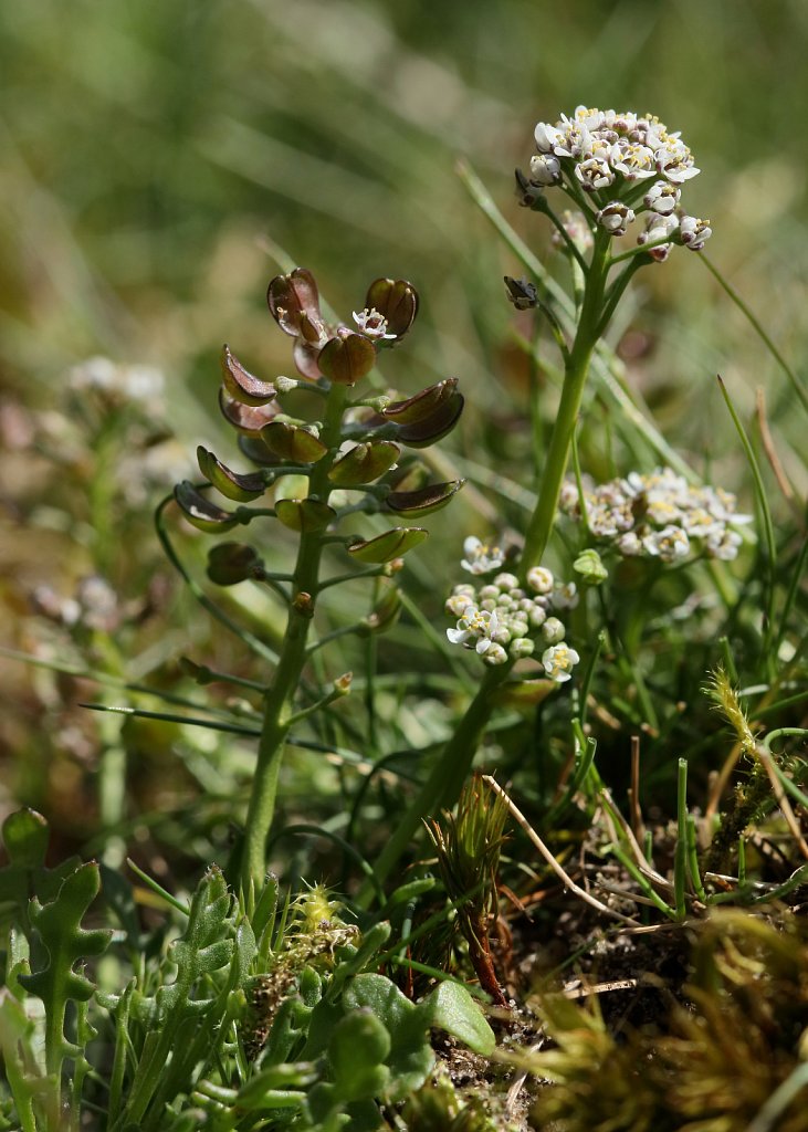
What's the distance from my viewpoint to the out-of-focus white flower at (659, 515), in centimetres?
About 8.5cm
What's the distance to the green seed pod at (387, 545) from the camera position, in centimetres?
About 7.8cm
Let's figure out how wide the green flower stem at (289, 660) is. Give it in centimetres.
About 0.1cm
